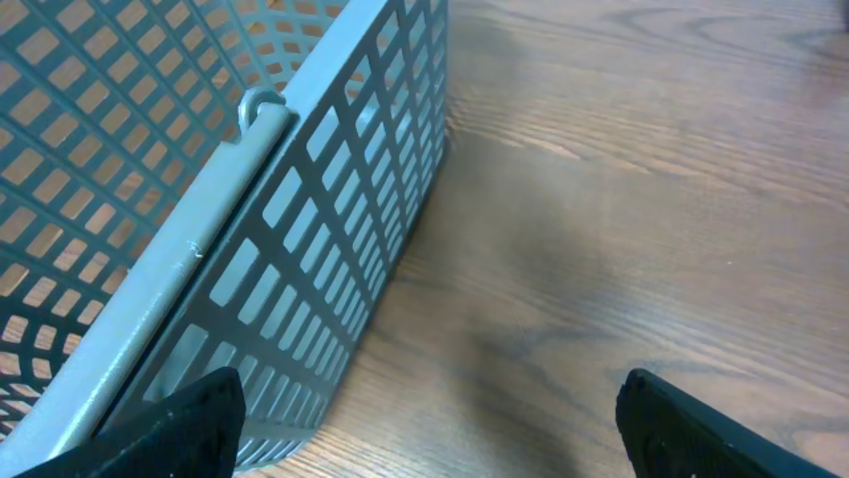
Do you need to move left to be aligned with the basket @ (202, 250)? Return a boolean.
True
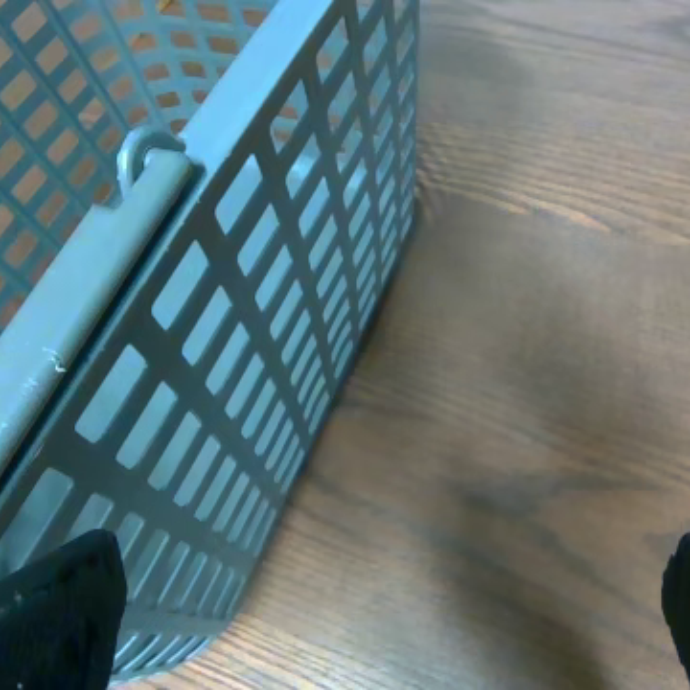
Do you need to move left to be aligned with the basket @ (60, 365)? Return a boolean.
True
